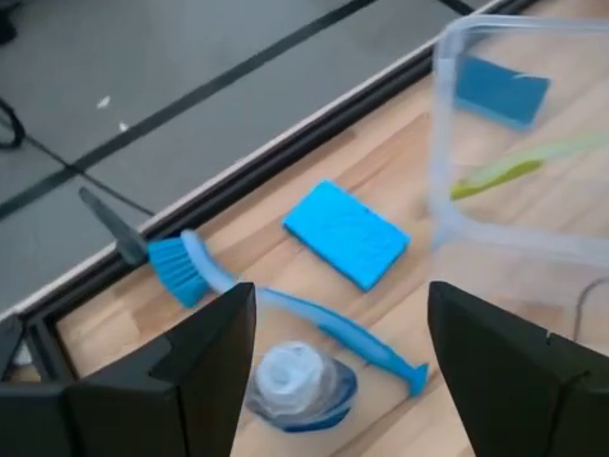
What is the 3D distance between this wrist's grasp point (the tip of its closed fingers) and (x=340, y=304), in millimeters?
260

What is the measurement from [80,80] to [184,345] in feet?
6.54

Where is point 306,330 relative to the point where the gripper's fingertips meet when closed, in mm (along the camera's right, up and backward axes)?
(-9, -68, -246)

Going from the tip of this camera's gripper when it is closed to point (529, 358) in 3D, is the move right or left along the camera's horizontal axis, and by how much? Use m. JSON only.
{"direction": "right", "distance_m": 0.025}

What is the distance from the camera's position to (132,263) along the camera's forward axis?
0.37 m

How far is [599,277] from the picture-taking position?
0.852 ft

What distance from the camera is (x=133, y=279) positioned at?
389mm

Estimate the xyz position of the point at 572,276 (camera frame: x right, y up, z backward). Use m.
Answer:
(0.182, -0.032, -0.275)

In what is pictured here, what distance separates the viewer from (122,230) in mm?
377

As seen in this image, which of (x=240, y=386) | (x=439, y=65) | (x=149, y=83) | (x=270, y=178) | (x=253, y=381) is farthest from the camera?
(x=149, y=83)

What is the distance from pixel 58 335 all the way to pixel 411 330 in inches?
12.37

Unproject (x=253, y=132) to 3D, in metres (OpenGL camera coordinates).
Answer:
(-0.190, 0.355, -1.527)

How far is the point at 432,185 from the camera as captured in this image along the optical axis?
0.24 m

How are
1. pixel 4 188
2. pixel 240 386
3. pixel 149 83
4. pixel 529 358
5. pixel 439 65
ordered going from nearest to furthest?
1. pixel 529 358
2. pixel 240 386
3. pixel 439 65
4. pixel 4 188
5. pixel 149 83

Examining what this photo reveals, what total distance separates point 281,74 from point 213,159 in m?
0.47

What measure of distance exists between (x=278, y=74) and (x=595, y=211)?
1457 mm

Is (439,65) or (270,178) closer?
(439,65)

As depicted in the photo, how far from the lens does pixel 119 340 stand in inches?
14.32

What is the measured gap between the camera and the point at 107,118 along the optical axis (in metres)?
1.61

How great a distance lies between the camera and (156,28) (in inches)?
72.40

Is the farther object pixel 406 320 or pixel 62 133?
pixel 62 133

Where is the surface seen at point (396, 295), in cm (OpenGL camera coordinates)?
(8.2, -5.9, -36.4)

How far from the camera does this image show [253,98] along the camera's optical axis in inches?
63.14

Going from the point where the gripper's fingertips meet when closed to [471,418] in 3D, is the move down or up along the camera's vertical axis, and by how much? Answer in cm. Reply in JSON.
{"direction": "down", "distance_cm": 1.9}

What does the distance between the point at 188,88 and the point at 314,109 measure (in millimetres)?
526

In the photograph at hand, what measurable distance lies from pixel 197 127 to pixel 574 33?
142.3 cm
